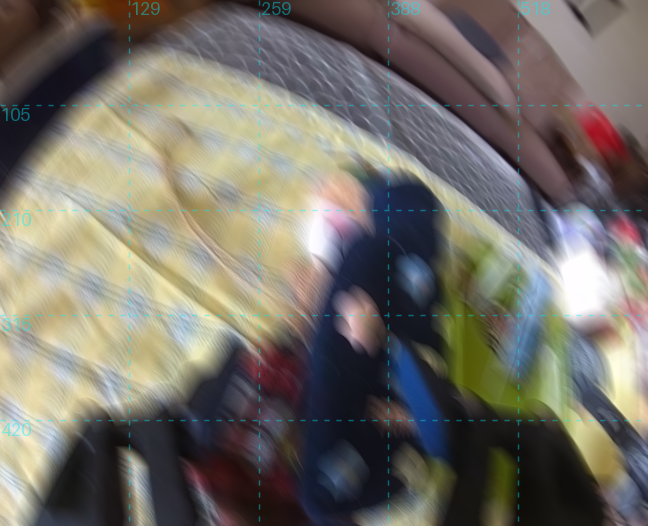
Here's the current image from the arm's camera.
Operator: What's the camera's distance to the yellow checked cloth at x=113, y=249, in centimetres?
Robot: 13.1 cm.
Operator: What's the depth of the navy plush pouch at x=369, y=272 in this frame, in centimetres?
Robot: 11.8 cm.
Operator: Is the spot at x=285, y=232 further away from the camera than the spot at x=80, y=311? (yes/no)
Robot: Yes.
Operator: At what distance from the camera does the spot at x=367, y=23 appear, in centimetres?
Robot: 65.7 cm.
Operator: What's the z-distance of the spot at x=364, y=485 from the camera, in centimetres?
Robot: 9.5 cm.
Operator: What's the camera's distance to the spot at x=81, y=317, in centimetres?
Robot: 11.0 cm.
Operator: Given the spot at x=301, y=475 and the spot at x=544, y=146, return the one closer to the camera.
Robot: The spot at x=301, y=475.
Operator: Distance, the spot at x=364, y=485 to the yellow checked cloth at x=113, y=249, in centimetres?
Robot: 17.5 cm.
